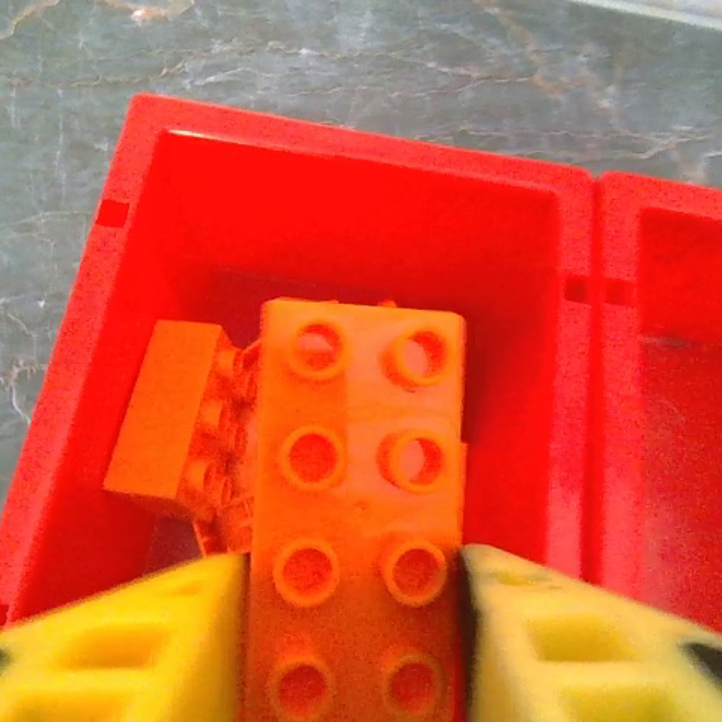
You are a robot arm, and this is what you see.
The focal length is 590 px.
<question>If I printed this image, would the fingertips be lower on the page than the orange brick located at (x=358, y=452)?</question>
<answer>Yes.</answer>
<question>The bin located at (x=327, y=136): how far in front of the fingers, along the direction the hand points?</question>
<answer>Something like 0.090 metres.</answer>
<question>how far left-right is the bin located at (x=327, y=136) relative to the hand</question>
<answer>Roughly 0.008 metres to the left for the bin located at (x=327, y=136).</answer>
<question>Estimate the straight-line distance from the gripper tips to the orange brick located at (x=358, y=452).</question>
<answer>0.024 metres from the fingertips.</answer>
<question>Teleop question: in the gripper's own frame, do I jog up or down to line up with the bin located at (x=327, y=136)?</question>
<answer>To aim directly at the bin located at (x=327, y=136), the end effector must shift, in its own frame, up.</answer>
